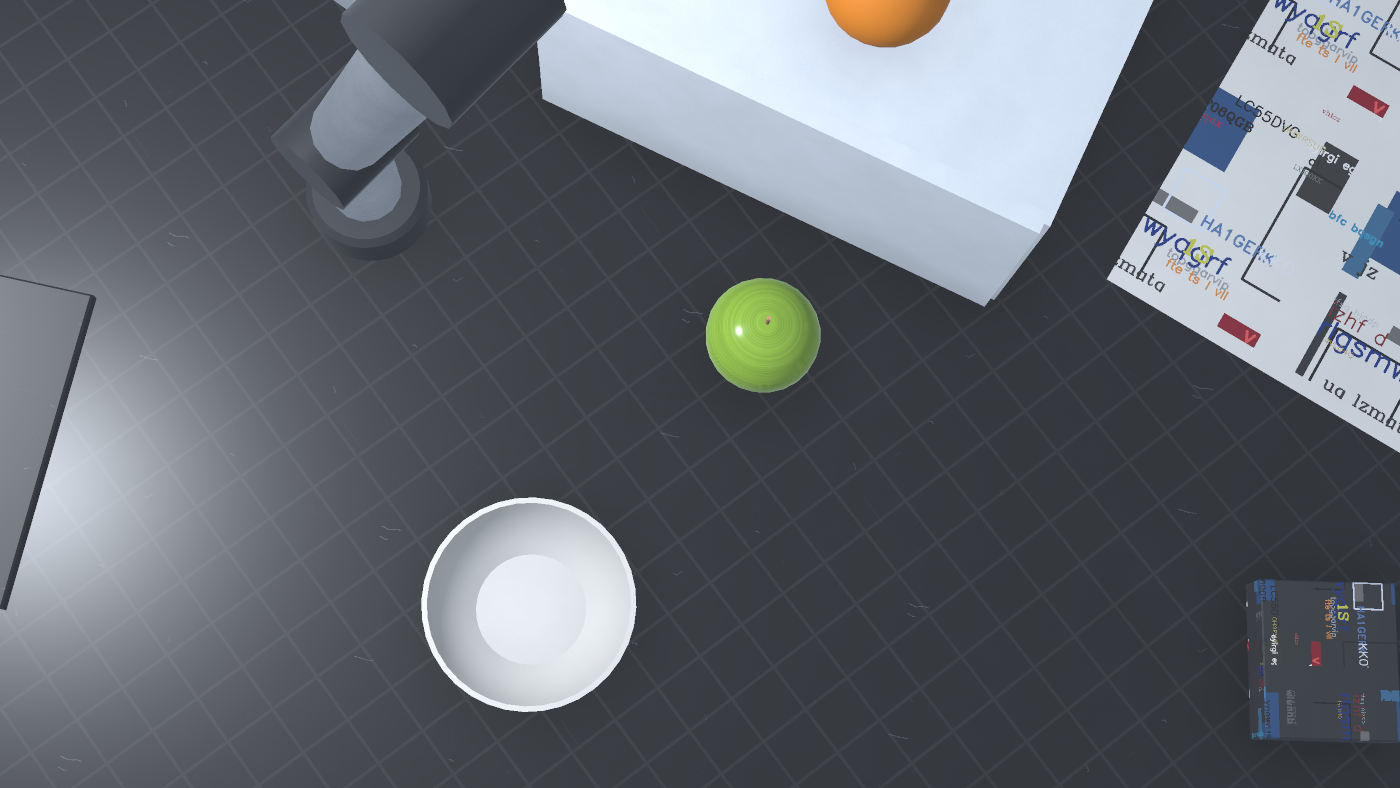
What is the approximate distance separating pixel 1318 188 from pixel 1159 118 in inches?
4.10

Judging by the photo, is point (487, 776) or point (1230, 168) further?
point (1230, 168)

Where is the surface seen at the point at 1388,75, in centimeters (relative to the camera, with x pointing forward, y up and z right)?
(120.4, 19.5, 42.1)

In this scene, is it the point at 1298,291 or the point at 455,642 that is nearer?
the point at 455,642

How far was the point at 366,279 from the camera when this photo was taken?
1148 mm

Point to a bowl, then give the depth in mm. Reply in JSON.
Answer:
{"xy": [528, 604], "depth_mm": 1110}

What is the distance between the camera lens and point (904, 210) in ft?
3.519

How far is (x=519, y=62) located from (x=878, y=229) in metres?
0.242

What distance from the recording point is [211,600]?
1.106 metres

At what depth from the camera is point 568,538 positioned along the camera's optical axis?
3.633ft

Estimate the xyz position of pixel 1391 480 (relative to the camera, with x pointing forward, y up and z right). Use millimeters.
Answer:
(1152, -51, 405)

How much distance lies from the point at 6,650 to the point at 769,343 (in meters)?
0.457

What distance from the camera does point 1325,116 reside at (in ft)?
3.925

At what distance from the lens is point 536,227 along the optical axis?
1.159 meters

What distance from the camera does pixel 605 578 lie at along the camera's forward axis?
1103 millimetres

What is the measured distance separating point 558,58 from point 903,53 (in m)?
0.197

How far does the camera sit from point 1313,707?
109.4cm
